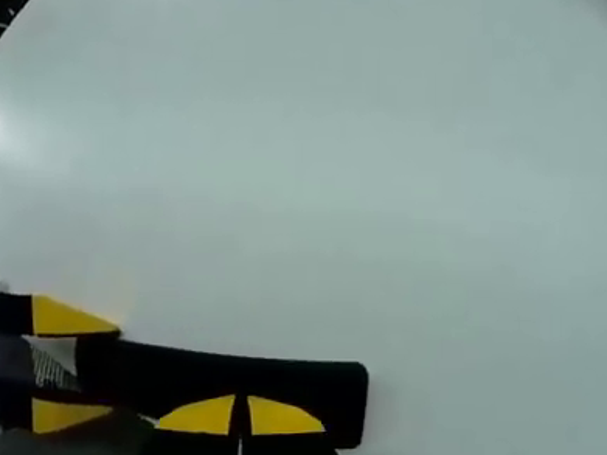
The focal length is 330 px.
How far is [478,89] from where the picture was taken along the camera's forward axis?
15.9 centimetres

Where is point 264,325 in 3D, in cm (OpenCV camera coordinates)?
(-1.7, 4.6, 14.7)

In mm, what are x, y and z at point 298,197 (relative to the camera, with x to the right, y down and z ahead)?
(-2, -14, 162)

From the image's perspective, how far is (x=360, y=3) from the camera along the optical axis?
0.636 ft

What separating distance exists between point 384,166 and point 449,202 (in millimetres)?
37

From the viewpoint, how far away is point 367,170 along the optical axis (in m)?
0.159

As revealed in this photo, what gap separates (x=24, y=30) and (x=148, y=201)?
617mm

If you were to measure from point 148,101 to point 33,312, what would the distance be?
168mm

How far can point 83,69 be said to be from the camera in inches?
9.73

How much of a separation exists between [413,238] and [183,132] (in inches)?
5.78

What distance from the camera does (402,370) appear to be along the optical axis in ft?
0.425

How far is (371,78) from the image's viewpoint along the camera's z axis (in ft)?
0.570

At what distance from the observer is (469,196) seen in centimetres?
14.6

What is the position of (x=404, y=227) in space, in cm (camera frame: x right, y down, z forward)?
(4.7, 0.0, 14.8)

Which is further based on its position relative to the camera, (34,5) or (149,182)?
(34,5)

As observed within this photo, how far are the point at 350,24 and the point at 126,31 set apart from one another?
21.9 cm

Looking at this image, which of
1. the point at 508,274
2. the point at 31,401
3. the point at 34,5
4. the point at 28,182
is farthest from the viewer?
the point at 34,5

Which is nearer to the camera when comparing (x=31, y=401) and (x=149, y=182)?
(x=31, y=401)

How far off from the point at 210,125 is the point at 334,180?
0.279 feet

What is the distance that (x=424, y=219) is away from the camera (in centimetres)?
14.7

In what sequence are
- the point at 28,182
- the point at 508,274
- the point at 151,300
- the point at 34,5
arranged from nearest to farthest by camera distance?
the point at 508,274 → the point at 151,300 → the point at 28,182 → the point at 34,5

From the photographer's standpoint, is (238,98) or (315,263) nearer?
(315,263)

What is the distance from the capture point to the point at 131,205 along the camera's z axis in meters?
0.182
